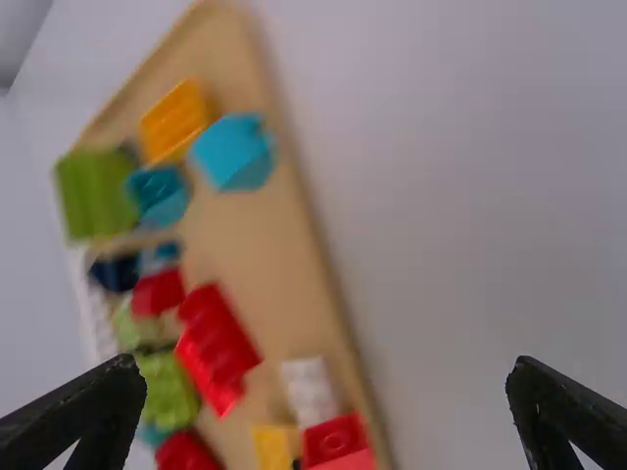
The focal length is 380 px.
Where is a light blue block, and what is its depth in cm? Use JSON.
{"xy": [236, 153], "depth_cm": 19.7}
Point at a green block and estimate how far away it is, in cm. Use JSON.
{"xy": [96, 192], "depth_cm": 25.4}
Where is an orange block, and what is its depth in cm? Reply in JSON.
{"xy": [174, 119], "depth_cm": 22.5}
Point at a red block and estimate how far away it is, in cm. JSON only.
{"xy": [217, 338], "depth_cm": 24.5}
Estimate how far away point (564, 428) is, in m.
0.07
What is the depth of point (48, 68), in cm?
37.4
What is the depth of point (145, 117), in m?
0.24
